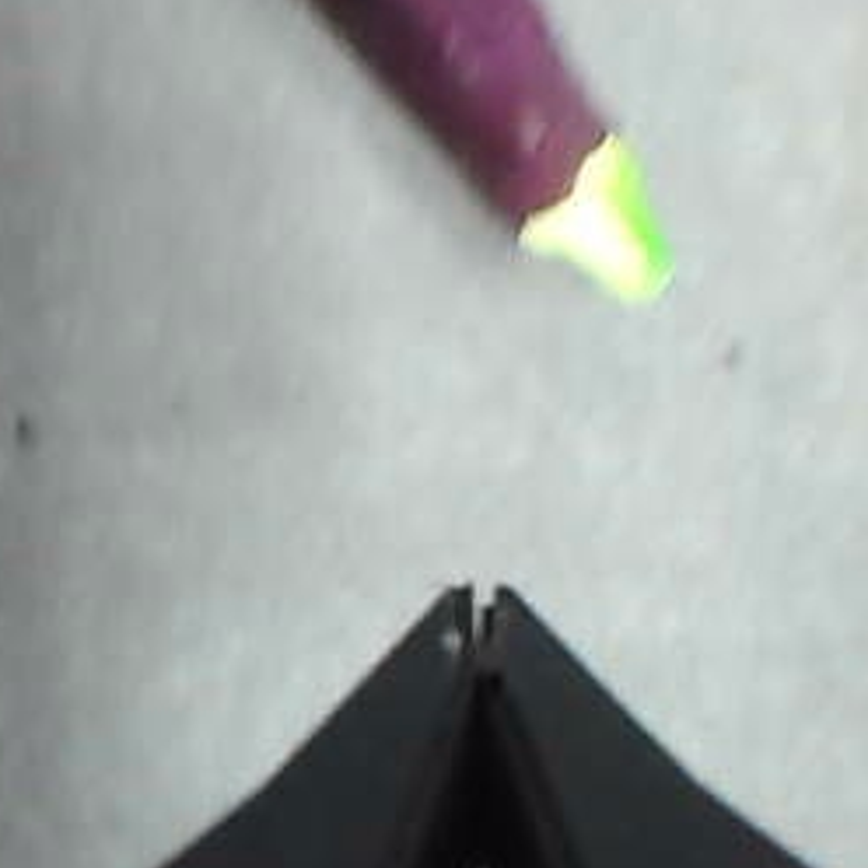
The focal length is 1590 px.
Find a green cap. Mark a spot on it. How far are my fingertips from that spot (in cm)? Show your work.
Where the fingertips would meet: pixel (477, 641), depth: about 13.3 cm
Green cap: pixel (603, 229), depth: about 30.6 cm
Ahead = object depth - fingertip depth = 30.6 - 13.3 = 17.3 cm
Right of the fingertips: about 2.4 cm
Down from the fingertips: about -4.5 cm
Distance = sqrt(ahead^2 + right^2 + down^2) = sqrt(17.3^2 + 2.4^2 + (-4.5)^2) = 18.0 cm
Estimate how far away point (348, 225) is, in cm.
31.9
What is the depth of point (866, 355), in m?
0.348
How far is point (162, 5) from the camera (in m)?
0.320
